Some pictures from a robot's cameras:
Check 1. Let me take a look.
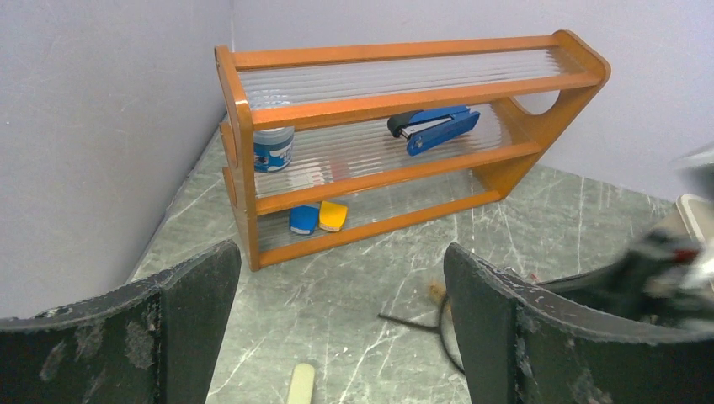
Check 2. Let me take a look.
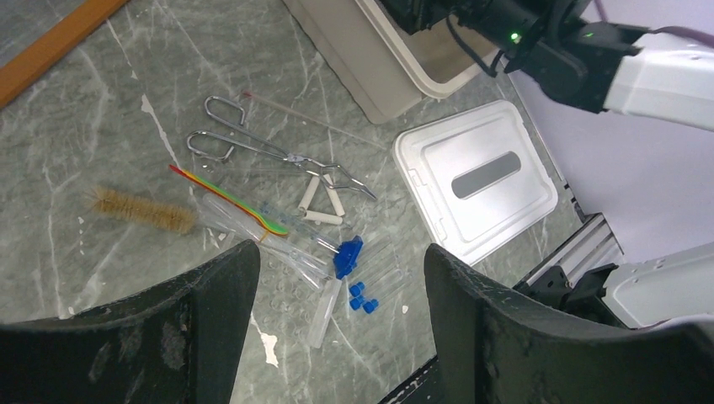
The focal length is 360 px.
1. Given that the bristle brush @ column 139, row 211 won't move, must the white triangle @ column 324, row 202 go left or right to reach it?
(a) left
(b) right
a
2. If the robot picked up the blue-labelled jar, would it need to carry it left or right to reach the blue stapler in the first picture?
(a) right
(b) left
a
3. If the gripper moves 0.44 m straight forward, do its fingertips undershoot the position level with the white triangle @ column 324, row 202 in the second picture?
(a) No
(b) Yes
a
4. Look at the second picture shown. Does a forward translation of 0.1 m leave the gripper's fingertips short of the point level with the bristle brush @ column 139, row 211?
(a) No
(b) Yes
b
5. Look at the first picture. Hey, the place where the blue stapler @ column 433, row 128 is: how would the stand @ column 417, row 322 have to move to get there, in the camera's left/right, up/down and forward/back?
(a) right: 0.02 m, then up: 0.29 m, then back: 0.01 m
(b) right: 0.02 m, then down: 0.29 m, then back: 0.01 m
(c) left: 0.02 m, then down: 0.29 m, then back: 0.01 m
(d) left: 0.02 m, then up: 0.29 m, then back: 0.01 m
a
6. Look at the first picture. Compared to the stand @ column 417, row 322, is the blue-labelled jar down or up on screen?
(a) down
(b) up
b
